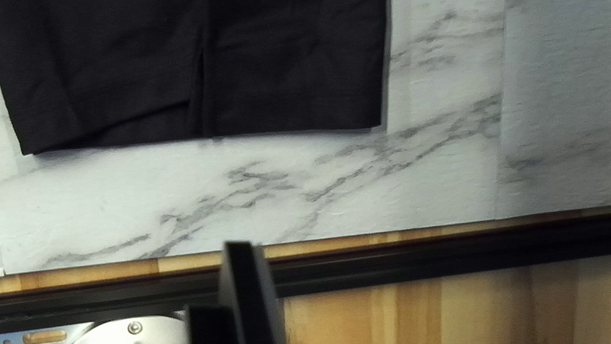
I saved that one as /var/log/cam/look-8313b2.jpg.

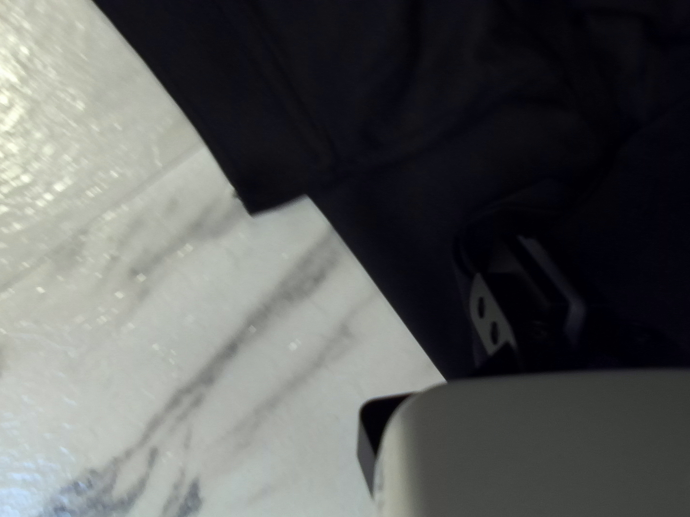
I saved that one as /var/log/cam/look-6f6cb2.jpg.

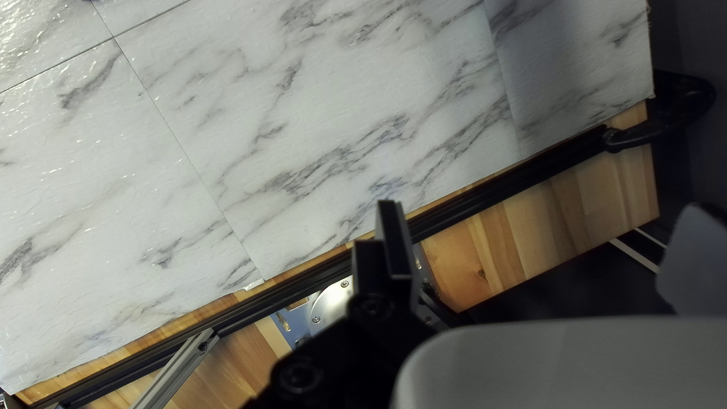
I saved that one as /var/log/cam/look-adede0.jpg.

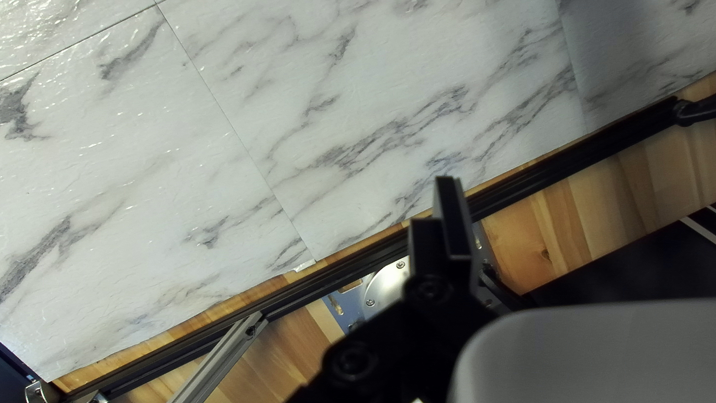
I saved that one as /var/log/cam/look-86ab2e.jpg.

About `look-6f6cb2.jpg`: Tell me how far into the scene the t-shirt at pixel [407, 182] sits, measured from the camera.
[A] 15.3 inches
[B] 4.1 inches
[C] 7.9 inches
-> [C] 7.9 inches
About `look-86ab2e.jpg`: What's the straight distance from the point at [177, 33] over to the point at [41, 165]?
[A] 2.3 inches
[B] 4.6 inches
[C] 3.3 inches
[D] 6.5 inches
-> [D] 6.5 inches
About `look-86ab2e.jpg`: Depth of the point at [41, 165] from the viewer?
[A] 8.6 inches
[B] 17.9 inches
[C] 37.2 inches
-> [B] 17.9 inches
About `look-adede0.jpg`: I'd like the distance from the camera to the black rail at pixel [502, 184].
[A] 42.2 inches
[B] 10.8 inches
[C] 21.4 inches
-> [C] 21.4 inches
